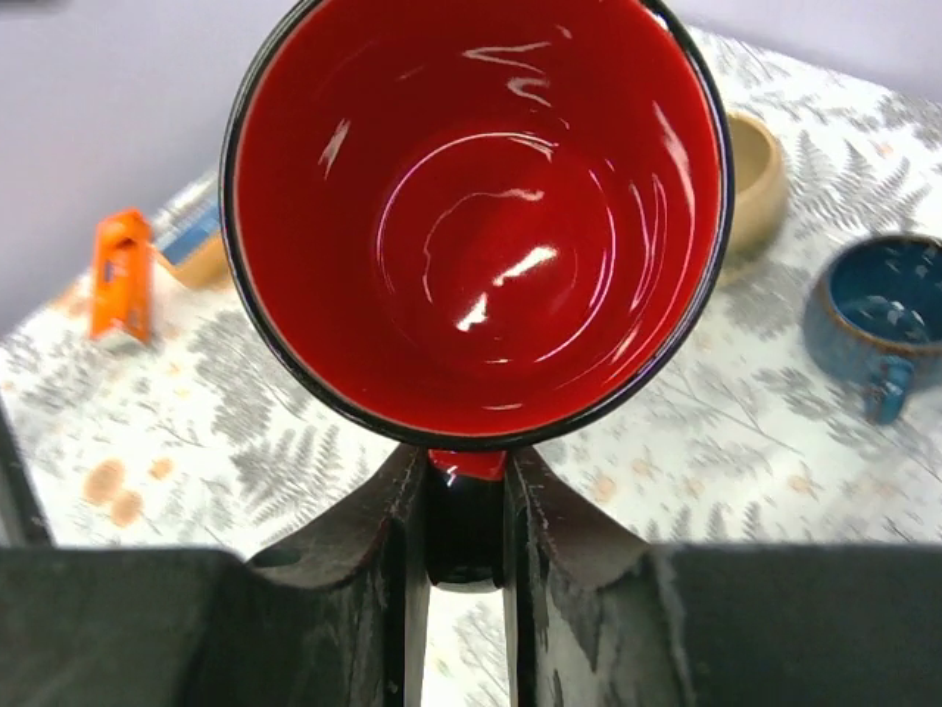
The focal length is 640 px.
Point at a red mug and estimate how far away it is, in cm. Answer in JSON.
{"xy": [479, 173], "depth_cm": 14.5}
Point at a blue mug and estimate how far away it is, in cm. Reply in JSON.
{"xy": [898, 302], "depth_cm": 36.6}
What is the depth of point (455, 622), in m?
0.377
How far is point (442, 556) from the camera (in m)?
0.124
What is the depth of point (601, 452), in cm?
40.4
